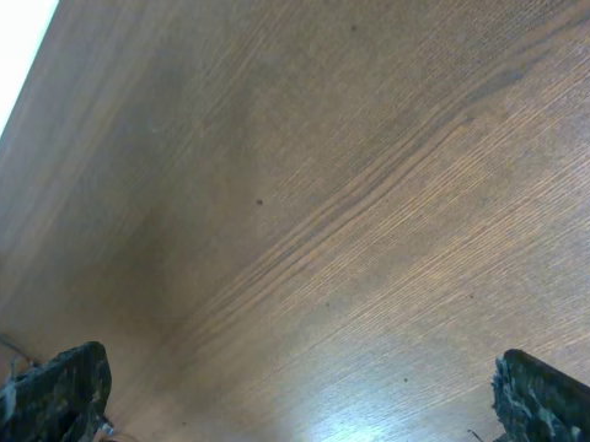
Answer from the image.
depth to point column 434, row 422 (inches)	14.2
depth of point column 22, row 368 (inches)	26.3
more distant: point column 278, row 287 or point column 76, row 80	point column 76, row 80
